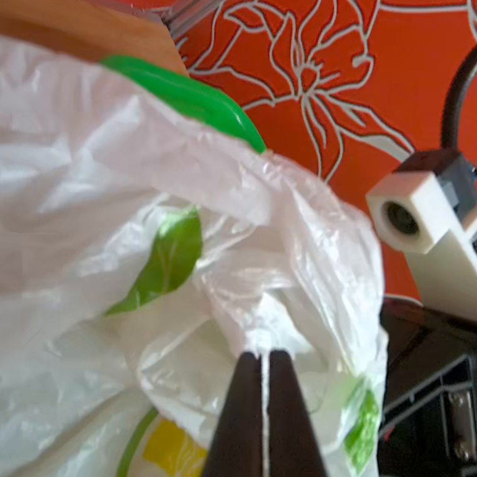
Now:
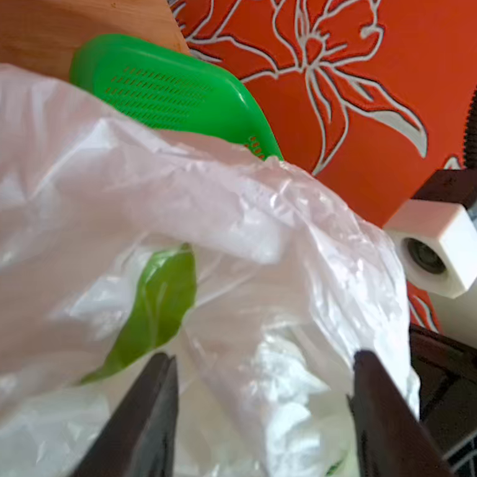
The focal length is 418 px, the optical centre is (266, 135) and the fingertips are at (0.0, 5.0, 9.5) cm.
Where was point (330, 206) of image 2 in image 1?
[315, 189]
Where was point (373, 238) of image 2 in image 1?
[352, 217]
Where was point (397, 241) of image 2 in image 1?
[376, 210]
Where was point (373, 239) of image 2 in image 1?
[352, 217]
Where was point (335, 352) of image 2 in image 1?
[316, 311]
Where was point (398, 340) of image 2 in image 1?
[366, 298]
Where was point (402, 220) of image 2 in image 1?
[381, 187]
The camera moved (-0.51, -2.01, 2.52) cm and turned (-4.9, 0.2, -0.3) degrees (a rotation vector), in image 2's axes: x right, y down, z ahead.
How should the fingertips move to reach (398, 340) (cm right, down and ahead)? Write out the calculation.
In image 1: (366, 298)
Lens distortion: small
With the camera's turn undone = (366, 298) rotated by (4.9, -0.2, 0.3) degrees = (361, 258)
Disparity in y = 258 - 340 = -82 px
Pixels from centre = 258 - 135 = 123 px
Depth = (focal length · move down - pixels from centre · move ahead) / disparity = (418 · (-2.01) - 123 · 2.52) / (-82) = (-840.18 - 309.96) / (-82) = -1150.14 / (-82) = 14.0 cm
Right of the camera ≈ 4.4 cm
Down from the camera ≈ 6.5 cm
Offset = (right, down, depth) - fingertips = (4.4, 6.5, 14.0) - (0.0, 5.0, 9.5) = (4.4, 1.5, 4.5) cm
Would closing now pinch that exact spot? no
